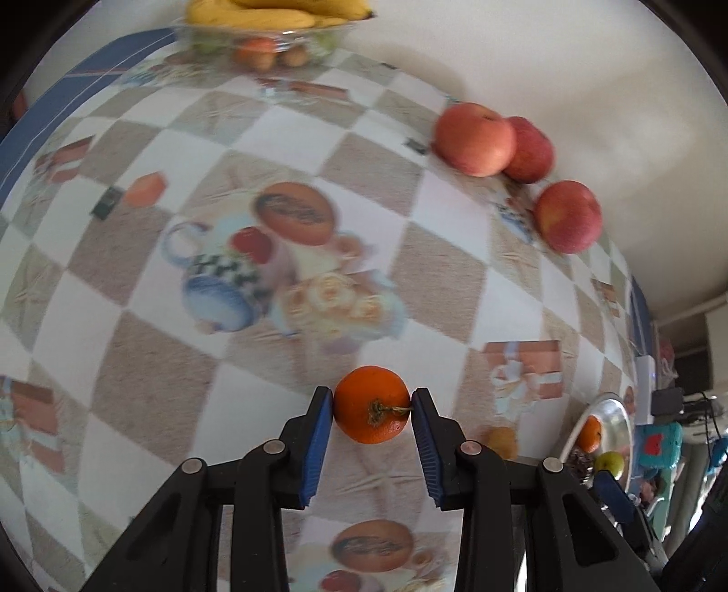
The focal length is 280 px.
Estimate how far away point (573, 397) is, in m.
0.20
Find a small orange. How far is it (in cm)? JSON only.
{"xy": [372, 408], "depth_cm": 10.6}
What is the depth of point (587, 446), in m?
0.17
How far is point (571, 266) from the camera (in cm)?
24.5
